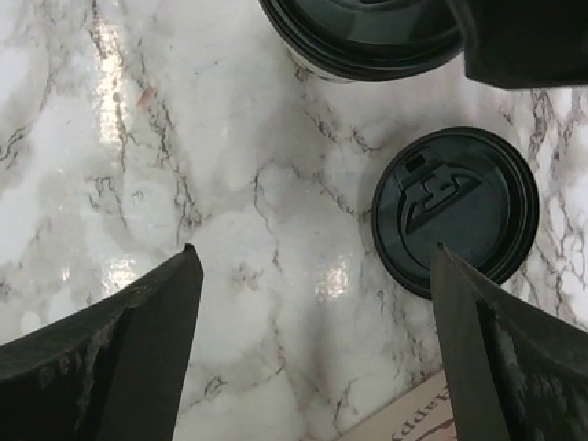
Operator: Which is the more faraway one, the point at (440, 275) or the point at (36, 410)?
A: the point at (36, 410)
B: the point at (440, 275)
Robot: B
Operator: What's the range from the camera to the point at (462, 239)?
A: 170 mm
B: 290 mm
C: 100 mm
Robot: B
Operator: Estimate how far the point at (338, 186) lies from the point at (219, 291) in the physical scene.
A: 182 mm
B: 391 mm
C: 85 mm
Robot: C
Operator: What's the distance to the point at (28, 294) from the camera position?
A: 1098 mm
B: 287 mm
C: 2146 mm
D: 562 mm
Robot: B
